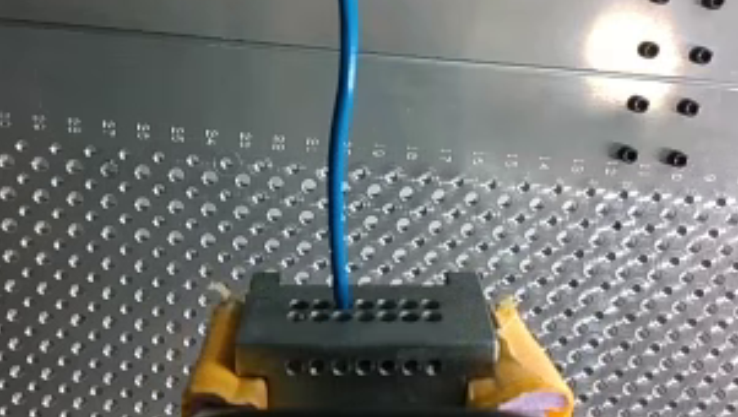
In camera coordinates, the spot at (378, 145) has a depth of 44 centimeters.
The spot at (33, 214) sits 45 centimeters from the camera.
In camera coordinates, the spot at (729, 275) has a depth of 47 centimeters.
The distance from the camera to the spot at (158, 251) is 46 centimeters.
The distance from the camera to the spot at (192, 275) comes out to 46 centimeters.
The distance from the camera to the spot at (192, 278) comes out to 46 centimeters.
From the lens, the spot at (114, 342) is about 47 centimeters away.
